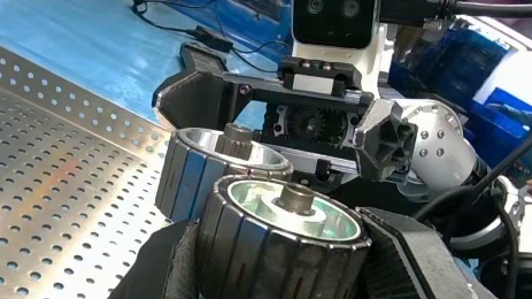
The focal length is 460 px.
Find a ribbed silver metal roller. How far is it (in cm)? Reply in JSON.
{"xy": [280, 255], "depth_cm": 8.0}
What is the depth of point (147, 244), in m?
0.09
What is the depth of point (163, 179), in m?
0.13
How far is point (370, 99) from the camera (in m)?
0.21
